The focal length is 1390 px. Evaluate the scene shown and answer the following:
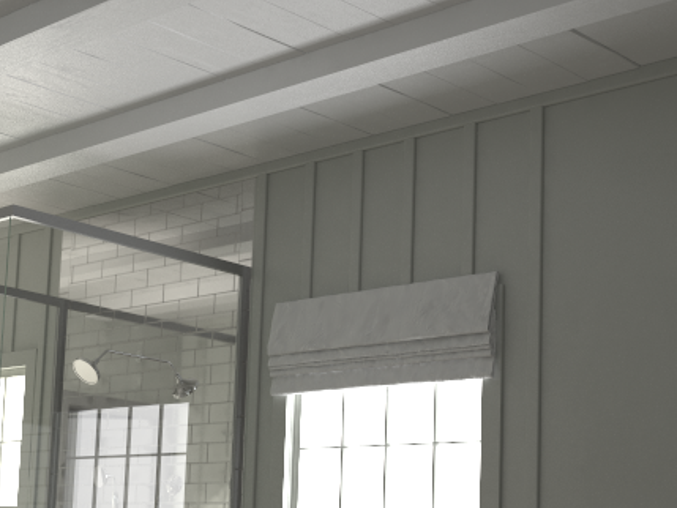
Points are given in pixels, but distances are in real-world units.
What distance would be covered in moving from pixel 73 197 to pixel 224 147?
1082 millimetres

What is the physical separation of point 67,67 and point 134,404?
4.31 feet

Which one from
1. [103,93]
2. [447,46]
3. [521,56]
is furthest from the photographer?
[103,93]

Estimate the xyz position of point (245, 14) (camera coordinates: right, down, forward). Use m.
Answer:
(-0.29, -0.73, 4.35)

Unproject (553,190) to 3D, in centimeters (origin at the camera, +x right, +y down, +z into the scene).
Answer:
(71, -21, 491)

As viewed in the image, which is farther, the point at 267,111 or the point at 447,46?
the point at 267,111

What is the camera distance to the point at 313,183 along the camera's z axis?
563cm

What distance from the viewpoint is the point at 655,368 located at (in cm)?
453

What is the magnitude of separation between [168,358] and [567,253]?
158cm

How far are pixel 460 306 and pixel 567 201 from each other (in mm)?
507

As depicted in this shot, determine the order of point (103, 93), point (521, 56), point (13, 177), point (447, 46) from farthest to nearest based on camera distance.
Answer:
point (13, 177) > point (103, 93) > point (521, 56) > point (447, 46)

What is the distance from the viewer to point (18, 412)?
482 cm

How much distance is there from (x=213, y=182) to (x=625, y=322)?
2056 mm

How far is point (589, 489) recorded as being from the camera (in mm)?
4585

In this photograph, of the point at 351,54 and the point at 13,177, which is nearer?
the point at 351,54

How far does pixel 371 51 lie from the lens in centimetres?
447

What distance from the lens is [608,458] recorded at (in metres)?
4.57

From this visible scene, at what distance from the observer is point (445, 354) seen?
500 centimetres

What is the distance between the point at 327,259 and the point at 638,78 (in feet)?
4.50

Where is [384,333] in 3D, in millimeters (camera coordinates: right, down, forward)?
(164, 293, 5188)

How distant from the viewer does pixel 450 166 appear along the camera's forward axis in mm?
5218

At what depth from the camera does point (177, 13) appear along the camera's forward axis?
4328 mm

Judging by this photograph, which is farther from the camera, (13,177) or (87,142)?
(13,177)
